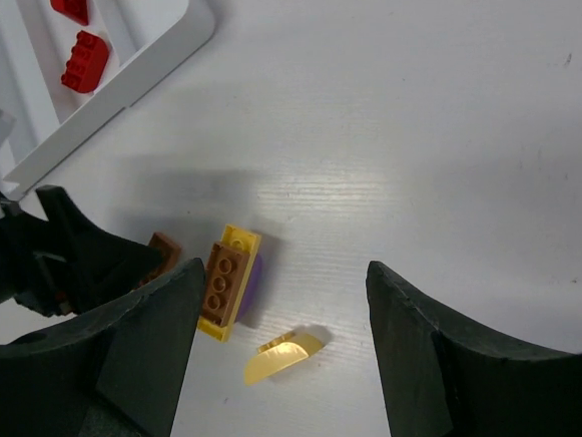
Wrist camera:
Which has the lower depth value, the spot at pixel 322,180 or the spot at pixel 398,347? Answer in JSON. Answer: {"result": "spot at pixel 398,347"}
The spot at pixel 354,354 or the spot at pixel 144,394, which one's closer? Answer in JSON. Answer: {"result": "spot at pixel 144,394"}
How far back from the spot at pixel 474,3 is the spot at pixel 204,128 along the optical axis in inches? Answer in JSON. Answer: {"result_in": 3.6}
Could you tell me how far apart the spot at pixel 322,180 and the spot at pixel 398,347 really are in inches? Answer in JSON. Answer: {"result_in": 9.3}
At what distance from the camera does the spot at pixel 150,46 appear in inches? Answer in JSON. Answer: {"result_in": 14.0}
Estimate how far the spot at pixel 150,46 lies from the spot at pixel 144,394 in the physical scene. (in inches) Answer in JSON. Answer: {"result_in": 13.3}
